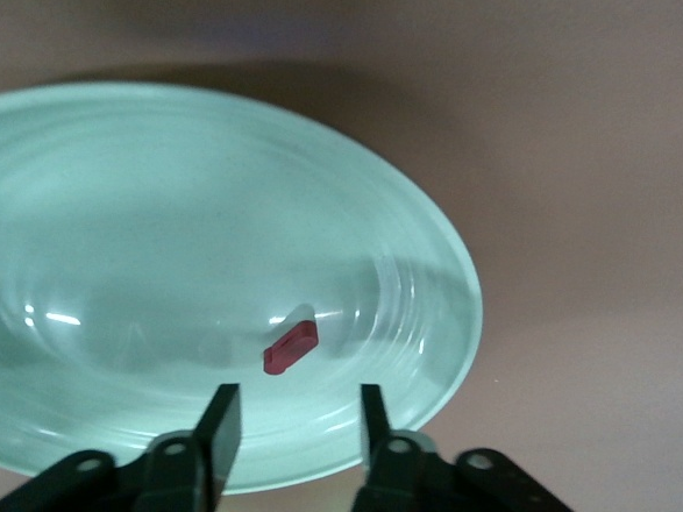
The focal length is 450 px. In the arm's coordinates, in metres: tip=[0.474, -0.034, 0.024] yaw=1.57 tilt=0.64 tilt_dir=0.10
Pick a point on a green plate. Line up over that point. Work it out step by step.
Green plate: at (90, 187)
Where the gripper would land: (296, 362)
Offset right in the image ~ -0.052 m
Offset up in the image ~ 0.084 m
Image right, in the arm's axes = (cos(yaw), sin(yaw)) = (cos(1.57), sin(1.57)) = (0.001, 1.000)
Image up, in the arm's axes = (-sin(yaw), cos(yaw)) = (-1.000, 0.001)
Move = offset right * image right + offset up * image up = -0.052 * (0.001, 1.000) + 0.084 * (-1.000, 0.001) = (-0.084, -0.052) m
Goal = tip + move = (0.474, -0.034) + (-0.084, -0.052) = (0.390, -0.086) m
Distance to move = sqrt((-0.084)**2 + (-0.052)**2) = 0.099 m
Lined up before the move (within 0.02 m)? 0.099 >= 0.02, so no
